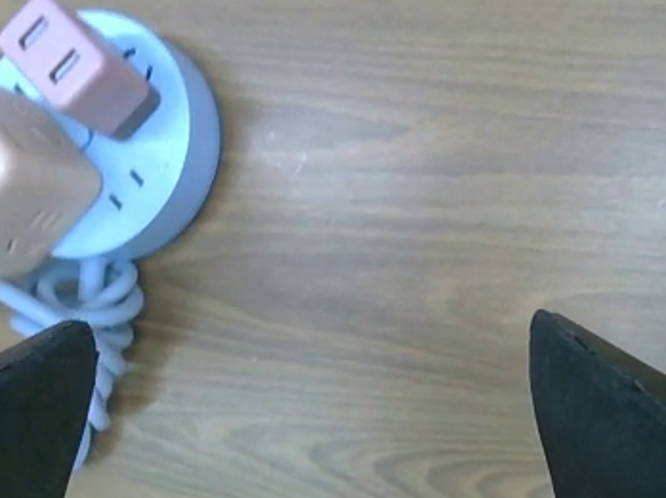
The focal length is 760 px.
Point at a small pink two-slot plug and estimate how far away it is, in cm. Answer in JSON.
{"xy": [84, 79], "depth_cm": 24.9}
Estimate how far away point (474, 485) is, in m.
0.295
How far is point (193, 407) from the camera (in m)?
0.323
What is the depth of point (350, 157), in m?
0.306
